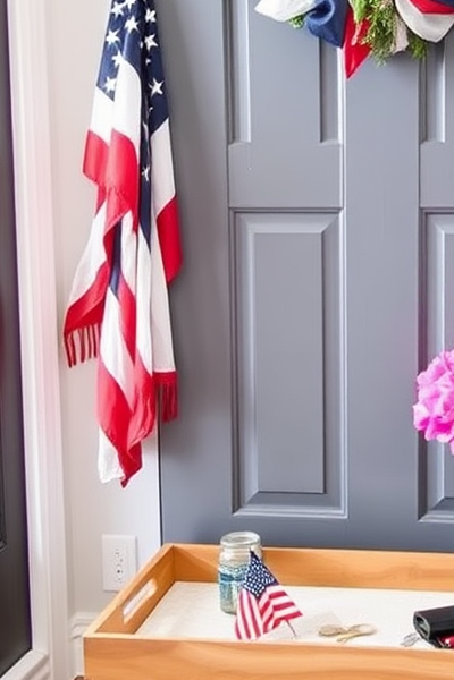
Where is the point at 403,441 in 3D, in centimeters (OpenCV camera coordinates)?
(34, 20, 234)

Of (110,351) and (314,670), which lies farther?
(110,351)

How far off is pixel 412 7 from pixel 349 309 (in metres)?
0.58

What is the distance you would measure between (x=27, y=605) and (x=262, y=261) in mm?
849

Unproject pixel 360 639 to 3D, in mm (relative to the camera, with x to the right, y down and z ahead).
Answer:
(225, 504, 2036)

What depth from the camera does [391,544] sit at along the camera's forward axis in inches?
93.7

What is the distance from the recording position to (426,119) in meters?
2.26

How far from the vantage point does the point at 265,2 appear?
2194mm

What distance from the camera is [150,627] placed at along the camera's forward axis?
215 centimetres

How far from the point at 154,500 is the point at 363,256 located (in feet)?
2.23

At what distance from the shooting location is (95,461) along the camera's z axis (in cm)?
257

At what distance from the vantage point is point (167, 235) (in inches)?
93.5

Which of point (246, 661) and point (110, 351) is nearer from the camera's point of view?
point (246, 661)

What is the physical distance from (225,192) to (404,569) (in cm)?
80

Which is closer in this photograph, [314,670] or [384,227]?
[314,670]

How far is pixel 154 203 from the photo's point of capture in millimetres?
2370

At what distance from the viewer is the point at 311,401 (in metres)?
2.39

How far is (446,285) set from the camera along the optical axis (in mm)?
2289

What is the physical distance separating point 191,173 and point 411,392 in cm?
61

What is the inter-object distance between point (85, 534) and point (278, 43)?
43.0 inches

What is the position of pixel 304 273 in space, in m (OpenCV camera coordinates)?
(0.15, -0.13, 2.36)
